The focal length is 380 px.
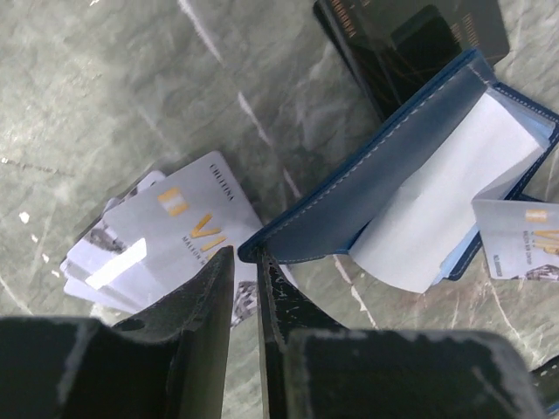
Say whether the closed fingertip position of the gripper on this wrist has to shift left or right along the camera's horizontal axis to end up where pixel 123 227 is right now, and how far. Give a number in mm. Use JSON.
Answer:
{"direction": "left", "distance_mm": 51}

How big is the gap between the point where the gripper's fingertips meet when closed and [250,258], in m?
0.003

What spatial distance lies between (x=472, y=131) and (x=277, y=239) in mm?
98

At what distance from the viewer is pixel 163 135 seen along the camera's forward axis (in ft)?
0.493

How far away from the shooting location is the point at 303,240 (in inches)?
6.34

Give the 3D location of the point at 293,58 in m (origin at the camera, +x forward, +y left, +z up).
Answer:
(0.151, -0.005, 0.061)

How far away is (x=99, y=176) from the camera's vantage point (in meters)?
0.150

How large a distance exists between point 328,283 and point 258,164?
0.083 m

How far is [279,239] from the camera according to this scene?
5.87 inches

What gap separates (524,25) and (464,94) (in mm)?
55

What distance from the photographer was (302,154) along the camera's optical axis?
6.75 inches

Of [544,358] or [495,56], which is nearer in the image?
[495,56]

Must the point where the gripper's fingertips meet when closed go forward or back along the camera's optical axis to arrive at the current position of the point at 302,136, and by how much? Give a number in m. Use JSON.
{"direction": "forward", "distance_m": 0.019}

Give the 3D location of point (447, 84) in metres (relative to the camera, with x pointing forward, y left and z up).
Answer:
(0.149, -0.065, 0.048)

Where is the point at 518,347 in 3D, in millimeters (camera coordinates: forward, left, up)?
(294, -182, -106)

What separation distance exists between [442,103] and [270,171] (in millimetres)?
76

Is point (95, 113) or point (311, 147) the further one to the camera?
point (311, 147)

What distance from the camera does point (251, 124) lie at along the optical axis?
0.158 metres

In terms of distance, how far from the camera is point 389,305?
23.2 centimetres

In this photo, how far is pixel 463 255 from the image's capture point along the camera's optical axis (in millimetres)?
215

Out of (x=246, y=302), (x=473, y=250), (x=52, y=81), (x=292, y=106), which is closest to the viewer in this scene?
(x=52, y=81)

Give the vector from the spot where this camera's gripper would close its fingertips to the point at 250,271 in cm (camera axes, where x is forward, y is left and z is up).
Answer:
(3.0, 0.1, -1.1)

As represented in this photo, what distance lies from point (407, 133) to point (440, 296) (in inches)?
5.18

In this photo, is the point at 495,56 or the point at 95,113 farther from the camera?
the point at 495,56

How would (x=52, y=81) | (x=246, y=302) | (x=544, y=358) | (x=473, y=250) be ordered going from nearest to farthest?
(x=52, y=81) < (x=246, y=302) < (x=473, y=250) < (x=544, y=358)

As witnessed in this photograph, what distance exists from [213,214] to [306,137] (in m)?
0.053

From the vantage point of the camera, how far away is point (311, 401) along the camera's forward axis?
0.099 feet
